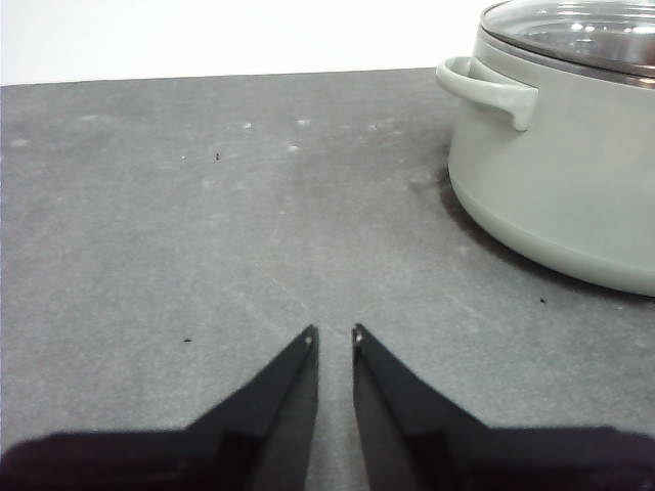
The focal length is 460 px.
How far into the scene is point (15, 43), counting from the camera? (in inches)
Close to 24.7 inches.

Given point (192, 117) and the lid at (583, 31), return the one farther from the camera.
Farther: point (192, 117)

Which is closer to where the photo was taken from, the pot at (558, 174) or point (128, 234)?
The pot at (558, 174) is the nearer one.

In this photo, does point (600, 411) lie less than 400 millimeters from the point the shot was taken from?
Yes

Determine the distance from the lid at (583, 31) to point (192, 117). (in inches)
Close to 16.1 inches.

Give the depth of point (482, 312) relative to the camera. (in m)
I'd estimate 0.285 meters.

